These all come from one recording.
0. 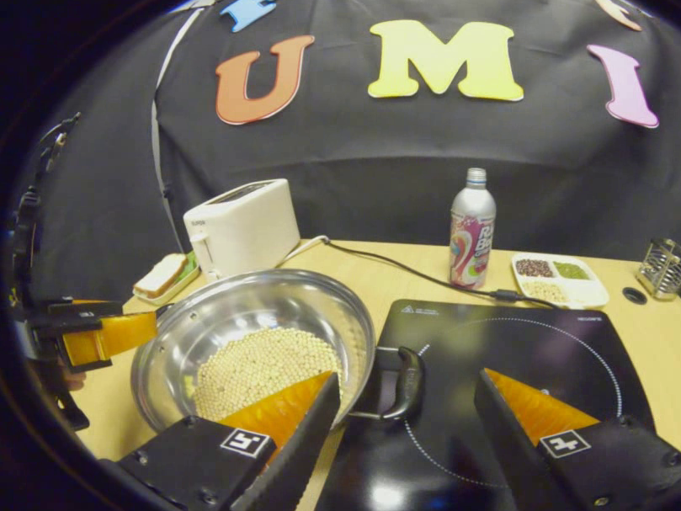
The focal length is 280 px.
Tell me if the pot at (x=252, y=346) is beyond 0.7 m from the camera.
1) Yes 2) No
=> 2
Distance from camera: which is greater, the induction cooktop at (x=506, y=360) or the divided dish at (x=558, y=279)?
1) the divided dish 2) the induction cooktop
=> 1
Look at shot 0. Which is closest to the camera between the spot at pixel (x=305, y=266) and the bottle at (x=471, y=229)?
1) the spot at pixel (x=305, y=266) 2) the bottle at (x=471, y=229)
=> 2
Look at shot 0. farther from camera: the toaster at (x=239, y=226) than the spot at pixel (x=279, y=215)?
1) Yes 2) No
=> 2
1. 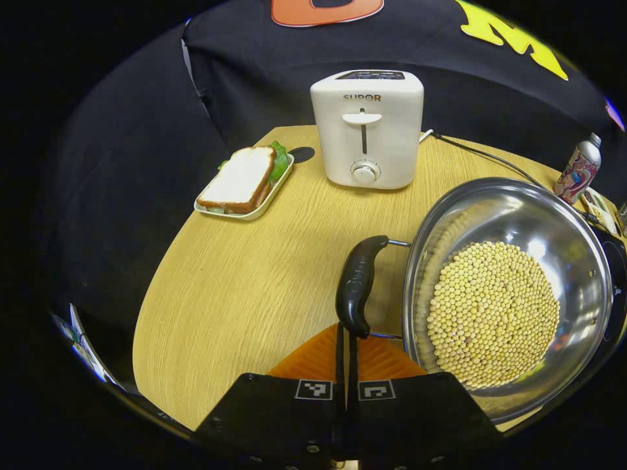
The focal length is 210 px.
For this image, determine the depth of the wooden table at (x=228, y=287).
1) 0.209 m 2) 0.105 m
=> 1
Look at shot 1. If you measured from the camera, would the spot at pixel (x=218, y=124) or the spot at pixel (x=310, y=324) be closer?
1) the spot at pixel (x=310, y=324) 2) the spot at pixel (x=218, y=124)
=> 1
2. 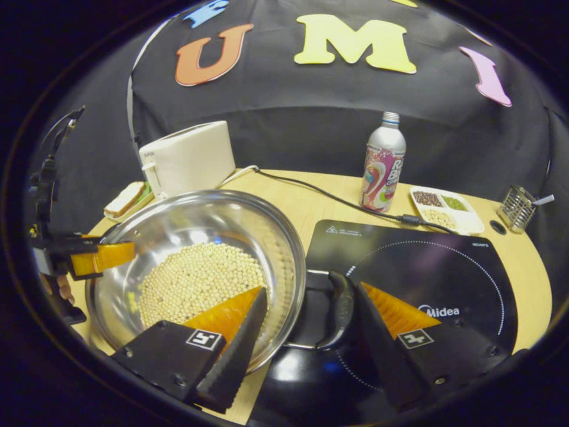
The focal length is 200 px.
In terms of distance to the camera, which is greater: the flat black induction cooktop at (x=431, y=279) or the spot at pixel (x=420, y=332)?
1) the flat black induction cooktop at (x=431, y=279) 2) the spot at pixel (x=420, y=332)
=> 1
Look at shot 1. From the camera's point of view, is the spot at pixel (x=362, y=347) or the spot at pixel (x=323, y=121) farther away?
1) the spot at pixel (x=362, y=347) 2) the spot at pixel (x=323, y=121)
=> 2
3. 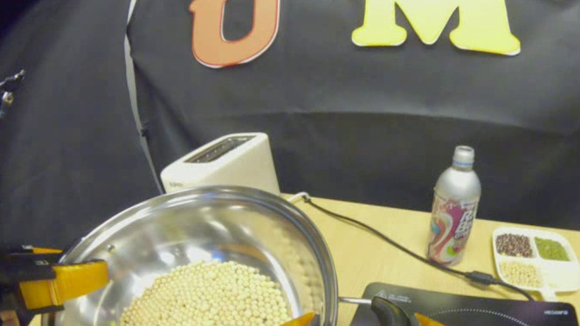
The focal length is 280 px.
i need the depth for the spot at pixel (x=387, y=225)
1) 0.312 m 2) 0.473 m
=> 2
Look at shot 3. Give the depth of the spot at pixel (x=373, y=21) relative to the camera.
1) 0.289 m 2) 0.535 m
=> 2
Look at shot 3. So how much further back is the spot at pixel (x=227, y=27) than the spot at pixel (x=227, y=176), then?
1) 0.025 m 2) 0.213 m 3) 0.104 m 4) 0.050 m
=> 2
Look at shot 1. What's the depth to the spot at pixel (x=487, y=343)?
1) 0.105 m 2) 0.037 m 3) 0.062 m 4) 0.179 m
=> 1
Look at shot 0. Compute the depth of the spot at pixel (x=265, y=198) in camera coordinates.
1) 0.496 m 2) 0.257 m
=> 1
